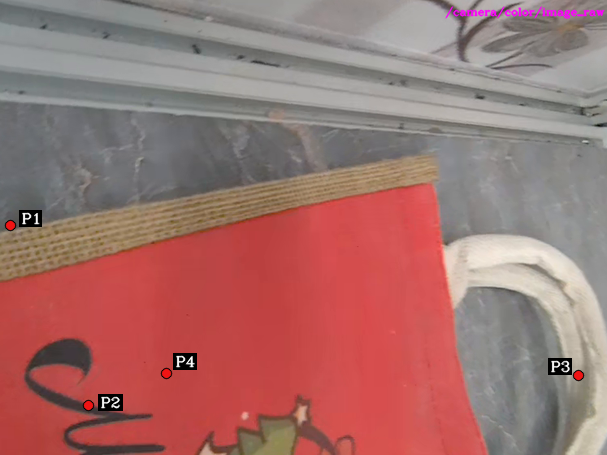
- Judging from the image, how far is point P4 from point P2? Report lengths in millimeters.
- 27 mm
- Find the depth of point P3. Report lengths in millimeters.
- 359 mm
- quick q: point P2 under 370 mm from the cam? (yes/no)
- Yes
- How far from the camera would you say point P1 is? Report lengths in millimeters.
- 174 mm
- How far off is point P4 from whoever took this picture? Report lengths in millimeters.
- 188 mm
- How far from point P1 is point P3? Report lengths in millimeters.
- 343 mm
